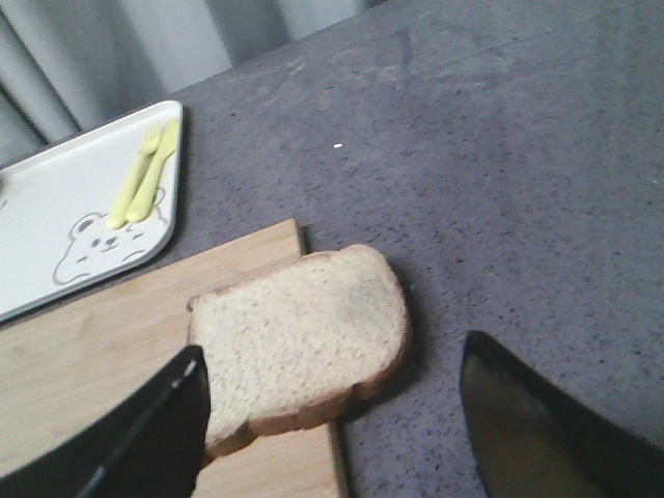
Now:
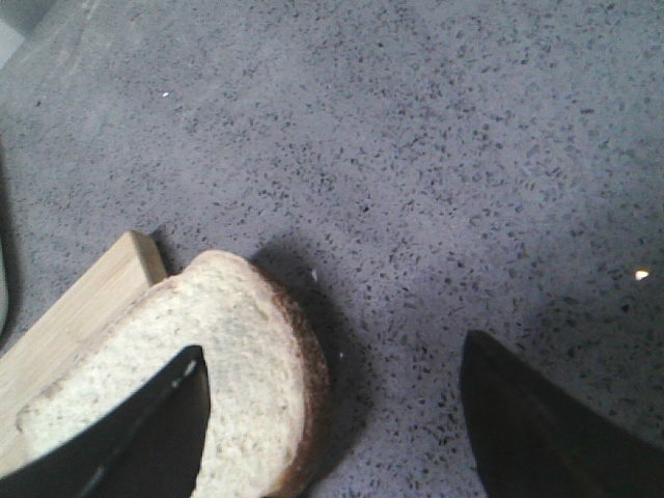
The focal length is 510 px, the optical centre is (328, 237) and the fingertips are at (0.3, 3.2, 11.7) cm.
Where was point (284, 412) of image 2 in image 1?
[387, 343]
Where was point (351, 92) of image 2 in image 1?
[472, 191]
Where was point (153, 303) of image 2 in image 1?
[312, 262]
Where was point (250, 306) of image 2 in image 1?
[379, 283]
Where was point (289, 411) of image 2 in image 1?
[390, 343]
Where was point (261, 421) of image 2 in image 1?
[370, 344]
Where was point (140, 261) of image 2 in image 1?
[297, 239]
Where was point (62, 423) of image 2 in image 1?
[225, 311]
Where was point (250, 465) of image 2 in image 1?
[356, 364]
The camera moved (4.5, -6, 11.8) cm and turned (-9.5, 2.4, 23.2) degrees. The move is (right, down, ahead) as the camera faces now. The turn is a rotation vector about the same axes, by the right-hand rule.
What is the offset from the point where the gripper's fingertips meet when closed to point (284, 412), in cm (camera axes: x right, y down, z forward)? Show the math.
In image 1: (387, 343)
Lens distortion: small
Without the rotation = (387, 343) rotated by (9.5, -2.4, -23.2) degrees = (385, 232)
Shift in y = 232 − 412 = -180 px
Pixels from centre = 232 − 237 = -5 px
Depth = (focal length × move down − pixels from centre × move ahead) / shift = (510 × (-6) − (-5) × 11.8) / (-180) = (-3060 − (-59)) / (-180) = -3001 / (-180) = 16.7 cm
Right of the camera = (x − centre x) × depth / focal length = (284 − 328) × 16.7 / 510 = -1.4 cm
Down from the camera = (y − centre y) × depth / focal length = (412 − 237) × 16.7 / 510 = 5.7 cm
From the fingertips = (right, down, depth) − fingertips = (-1.4, 5.7, 16.7) − (0.3, 3.2, 11.7) = (-1.7, 2.5, 5.0) cm
Between the fingers? no
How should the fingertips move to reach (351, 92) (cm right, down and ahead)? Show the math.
In image 1: (472, 191)
Lens distortion: small
Without the rotation = (472, 191) rotated by (9.5, -2.4, -23.2) degrees = (407, 56)
Shift in x = 407 − 351 = 56 px
Pixels from centre = 407 − 328 = 79 px
Depth = (focal length × move right − pixels from centre × move ahead) / shift = (510 × 4.5 − 79 × 11.8) / 56 = (2295 − 932.2) / 56 = 1362.8 / 56 = 24.3 cm
Right of the camera = (x − centre x) × depth / focal length = (351 − 328) × 24.3 / 510 = 1.1 cm
Down from the camera = (y − centre y) × depth / focal length = (92 − 237) × 24.3 / 510 = -6.9 cm
From the fingertips = (right, down, depth) − fingertips = (1.1, -6.9, 24.3) − (0.3, 3.2, 11.7) = (0.8, -10.1, 12.6) cm
Between the fingers? no
